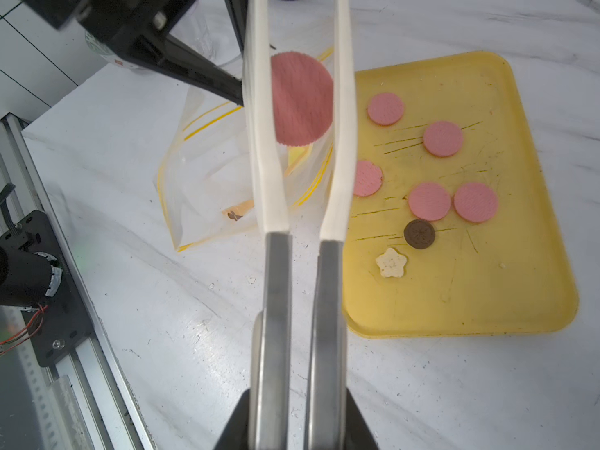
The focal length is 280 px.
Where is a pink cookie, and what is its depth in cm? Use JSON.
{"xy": [428, 198], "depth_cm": 30.5}
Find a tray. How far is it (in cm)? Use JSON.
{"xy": [488, 282], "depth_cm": 27.5}
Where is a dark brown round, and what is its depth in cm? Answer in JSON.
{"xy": [420, 232], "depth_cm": 29.4}
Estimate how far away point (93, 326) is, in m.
0.336
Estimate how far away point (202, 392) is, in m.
0.295
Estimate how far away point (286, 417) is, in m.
0.068
